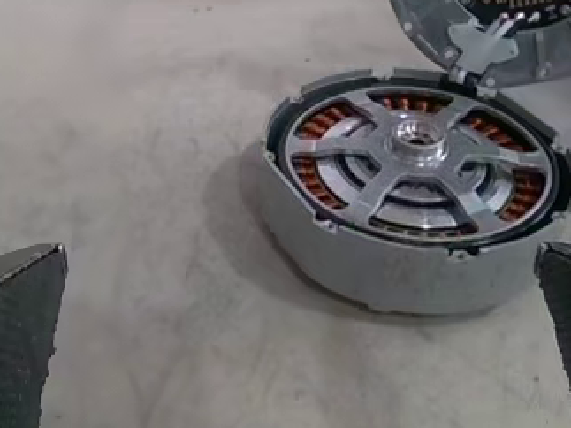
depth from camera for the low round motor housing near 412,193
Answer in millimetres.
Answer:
Maybe 189 mm.
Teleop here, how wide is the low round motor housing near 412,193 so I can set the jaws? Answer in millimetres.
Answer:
Probably around 82 mm.
